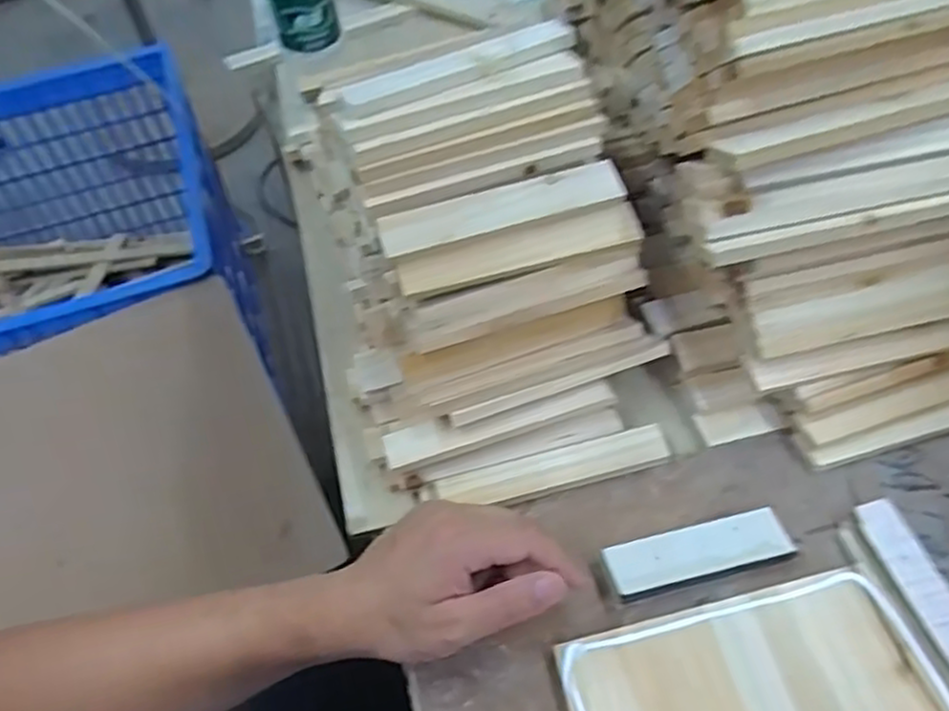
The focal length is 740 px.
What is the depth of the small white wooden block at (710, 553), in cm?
45.4
